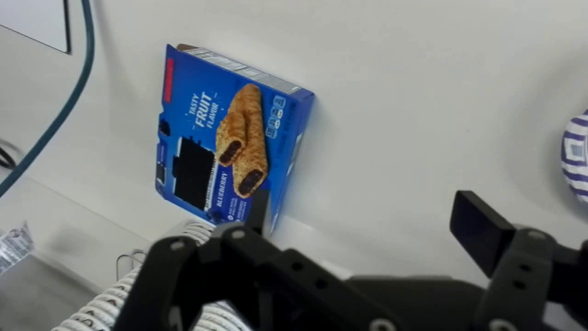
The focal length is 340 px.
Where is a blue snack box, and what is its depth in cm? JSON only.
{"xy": [230, 137], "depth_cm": 34.2}
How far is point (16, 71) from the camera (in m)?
0.511
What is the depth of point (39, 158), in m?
0.569
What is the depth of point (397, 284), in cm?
9.4
